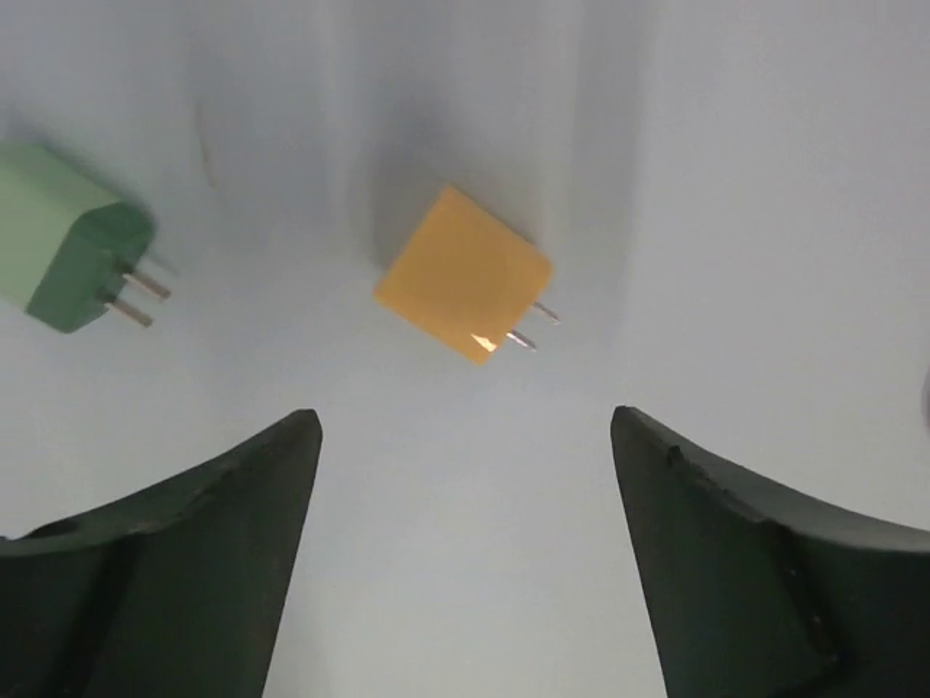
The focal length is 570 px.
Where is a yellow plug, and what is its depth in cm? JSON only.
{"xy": [467, 277], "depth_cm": 17.4}
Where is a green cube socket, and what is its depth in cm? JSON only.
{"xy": [73, 240], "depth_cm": 16.4}
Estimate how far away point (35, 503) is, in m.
0.235
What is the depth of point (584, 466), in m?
0.233
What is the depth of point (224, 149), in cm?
17.9
